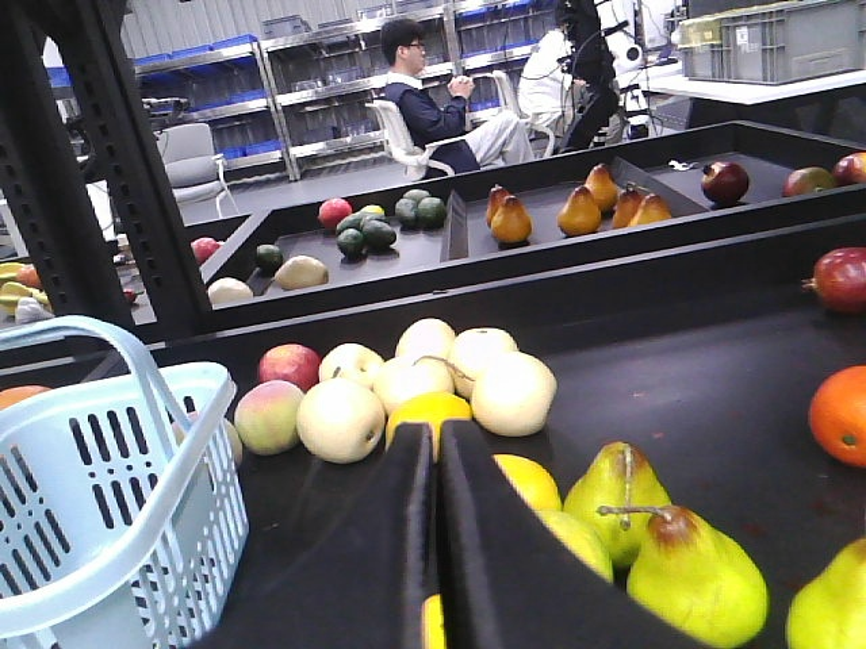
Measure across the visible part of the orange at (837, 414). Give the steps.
Actual size ~ 6.6 cm
Edges: (837, 372), (837, 459)
Size in the image = 459 - 372 = 87 px
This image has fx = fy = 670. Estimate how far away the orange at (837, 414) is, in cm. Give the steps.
Depth = focal length * actual size / size in the image = 670 * 6.6 / 87 = 50.8 cm
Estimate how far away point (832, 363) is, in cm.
66.9
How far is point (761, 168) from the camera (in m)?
1.422
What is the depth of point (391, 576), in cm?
7.0
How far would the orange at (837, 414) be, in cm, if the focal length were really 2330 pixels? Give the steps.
Depth = focal length * actual size / size in the image = 2330 * 6.6 / 87 = 176.8 cm
